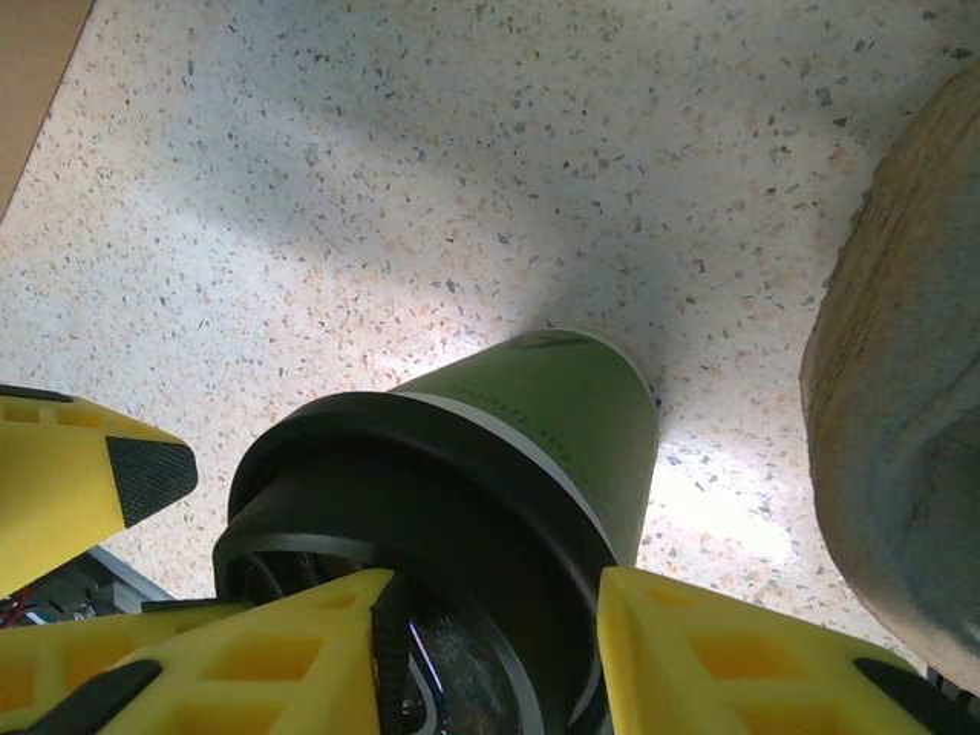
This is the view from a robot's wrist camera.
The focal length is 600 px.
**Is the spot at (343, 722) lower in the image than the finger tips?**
Yes.

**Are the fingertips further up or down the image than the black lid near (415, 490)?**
Down.

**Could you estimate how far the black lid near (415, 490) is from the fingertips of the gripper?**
~2.2 cm.

